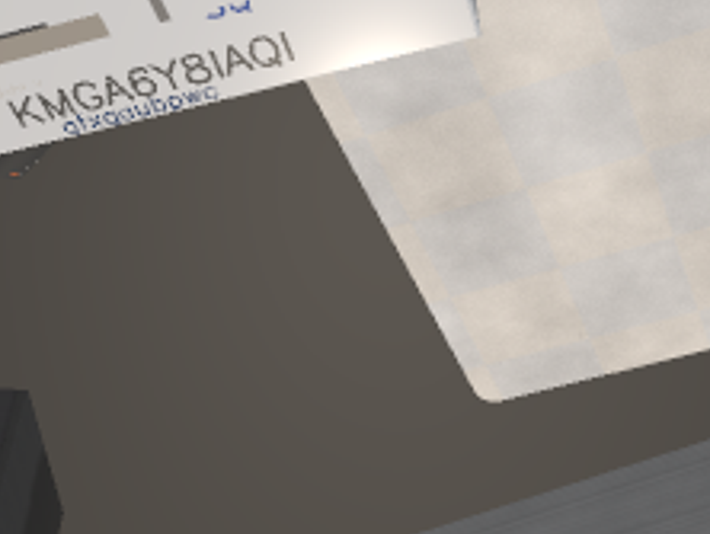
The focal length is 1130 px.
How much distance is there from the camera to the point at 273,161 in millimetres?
395

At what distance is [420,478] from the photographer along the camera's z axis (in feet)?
1.740

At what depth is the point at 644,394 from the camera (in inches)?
19.15

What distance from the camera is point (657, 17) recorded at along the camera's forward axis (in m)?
0.350

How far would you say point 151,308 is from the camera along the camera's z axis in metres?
0.449

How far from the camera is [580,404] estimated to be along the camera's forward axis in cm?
49.1

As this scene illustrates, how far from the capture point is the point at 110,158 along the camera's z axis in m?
0.394

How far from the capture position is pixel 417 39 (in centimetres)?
23.9

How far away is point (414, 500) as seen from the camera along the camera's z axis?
54.3 centimetres
